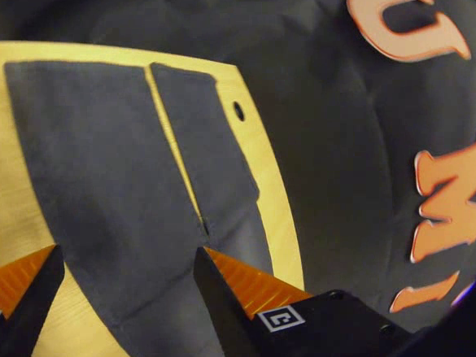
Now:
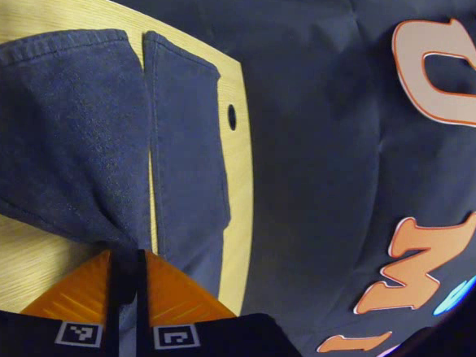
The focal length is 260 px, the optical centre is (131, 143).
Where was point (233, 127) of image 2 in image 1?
[242, 119]
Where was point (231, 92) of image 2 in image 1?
[232, 91]
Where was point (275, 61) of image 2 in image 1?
[262, 56]
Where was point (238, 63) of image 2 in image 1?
[233, 67]
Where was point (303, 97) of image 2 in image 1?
[294, 79]
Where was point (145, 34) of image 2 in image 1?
[149, 64]
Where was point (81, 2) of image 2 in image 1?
[103, 54]
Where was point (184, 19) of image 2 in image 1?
[177, 41]
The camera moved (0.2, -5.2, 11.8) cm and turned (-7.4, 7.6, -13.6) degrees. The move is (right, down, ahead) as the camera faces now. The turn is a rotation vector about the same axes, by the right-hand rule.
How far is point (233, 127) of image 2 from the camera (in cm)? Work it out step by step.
Same point in image 1: (242, 119)
Lens distortion: too large to triangulate
Estimated depth: about 53.2 cm
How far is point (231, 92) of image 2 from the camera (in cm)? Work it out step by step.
Same point in image 1: (232, 91)
Lens distortion: too large to triangulate
Estimated depth: about 54.5 cm
